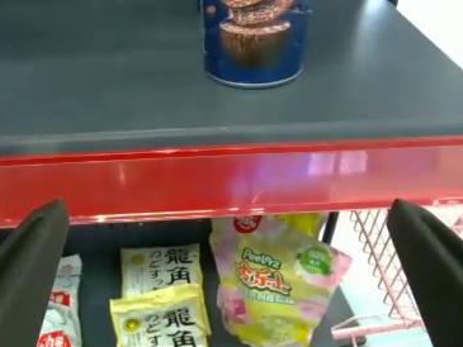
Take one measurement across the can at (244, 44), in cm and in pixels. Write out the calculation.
Physical size ≈ 6.1 cm
Edge pixels: (204, 44), (303, 44)
Size in pixels = 303 - 204 = 99 px
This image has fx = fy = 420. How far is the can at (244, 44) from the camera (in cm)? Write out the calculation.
Distance from the camera = focal length × physical size / size in pixels = 420 × 6.1 / 99 = 25.9 cm
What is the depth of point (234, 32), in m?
0.246
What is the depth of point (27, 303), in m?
0.094
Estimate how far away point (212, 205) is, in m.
0.239
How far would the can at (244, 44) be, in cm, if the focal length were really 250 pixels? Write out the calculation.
Distance from the camera = focal length × physical size / size in pixels = 250 × 6.1 / 99 = 15.4 cm
